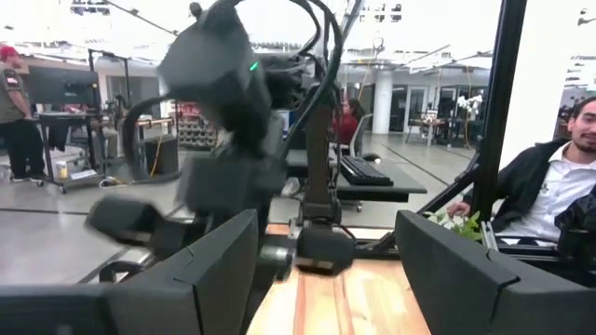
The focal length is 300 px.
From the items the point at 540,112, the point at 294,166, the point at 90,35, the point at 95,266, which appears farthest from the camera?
the point at 90,35

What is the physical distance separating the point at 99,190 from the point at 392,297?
12.911 feet

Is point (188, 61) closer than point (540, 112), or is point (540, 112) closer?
point (188, 61)

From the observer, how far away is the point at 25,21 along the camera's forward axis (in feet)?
11.987

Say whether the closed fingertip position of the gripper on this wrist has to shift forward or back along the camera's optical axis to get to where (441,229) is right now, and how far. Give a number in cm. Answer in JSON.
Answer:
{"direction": "back", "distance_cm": 2.2}

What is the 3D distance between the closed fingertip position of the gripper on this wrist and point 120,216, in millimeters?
165

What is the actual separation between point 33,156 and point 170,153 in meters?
1.450

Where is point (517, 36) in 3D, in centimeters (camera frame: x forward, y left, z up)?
(57.7, -41.9, 25.9)

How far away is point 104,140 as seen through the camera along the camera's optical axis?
3690 mm

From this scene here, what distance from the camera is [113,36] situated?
3984 mm

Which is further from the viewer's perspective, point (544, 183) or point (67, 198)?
point (67, 198)

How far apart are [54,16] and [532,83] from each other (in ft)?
18.011

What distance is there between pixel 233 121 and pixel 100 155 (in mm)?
4238

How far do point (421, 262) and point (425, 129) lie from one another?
489.6 centimetres

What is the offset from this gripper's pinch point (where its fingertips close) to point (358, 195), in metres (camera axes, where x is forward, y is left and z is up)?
(0.972, -0.199, -0.072)

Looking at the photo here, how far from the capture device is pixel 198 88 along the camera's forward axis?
189 millimetres

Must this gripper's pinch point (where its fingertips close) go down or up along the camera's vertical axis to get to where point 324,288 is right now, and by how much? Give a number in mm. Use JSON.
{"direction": "down", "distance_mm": 214}

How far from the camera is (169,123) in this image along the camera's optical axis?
13.401ft

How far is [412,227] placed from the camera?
9.2cm

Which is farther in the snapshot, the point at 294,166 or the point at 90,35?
the point at 90,35

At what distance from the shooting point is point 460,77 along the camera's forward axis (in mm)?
4411

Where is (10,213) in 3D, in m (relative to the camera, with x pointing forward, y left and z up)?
(2.799, 2.720, -0.405)

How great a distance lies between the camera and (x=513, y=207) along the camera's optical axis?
4.110 ft

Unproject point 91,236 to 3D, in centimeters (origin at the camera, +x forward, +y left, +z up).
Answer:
(241.4, 169.1, -53.8)

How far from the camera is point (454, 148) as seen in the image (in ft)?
15.325

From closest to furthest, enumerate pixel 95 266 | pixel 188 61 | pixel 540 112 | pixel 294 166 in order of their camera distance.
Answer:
1. pixel 188 61
2. pixel 294 166
3. pixel 95 266
4. pixel 540 112

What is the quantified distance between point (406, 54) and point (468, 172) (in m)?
4.040
